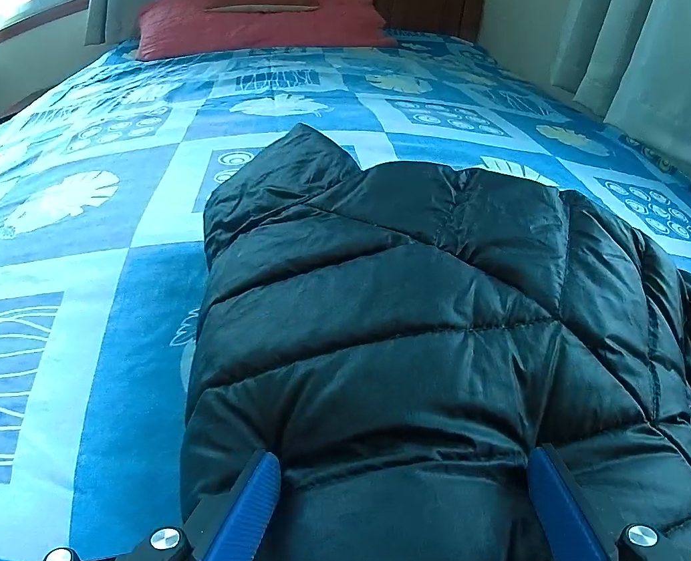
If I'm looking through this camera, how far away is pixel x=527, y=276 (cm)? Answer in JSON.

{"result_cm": 13.0}

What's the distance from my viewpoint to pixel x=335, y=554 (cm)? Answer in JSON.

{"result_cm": 8.6}

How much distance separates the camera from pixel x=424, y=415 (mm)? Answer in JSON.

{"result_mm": 104}

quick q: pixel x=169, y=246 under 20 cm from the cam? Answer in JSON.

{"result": false}

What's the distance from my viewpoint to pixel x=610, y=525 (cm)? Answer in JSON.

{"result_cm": 6.0}

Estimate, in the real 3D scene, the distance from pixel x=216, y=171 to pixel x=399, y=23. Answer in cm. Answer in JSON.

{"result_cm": 139.1}

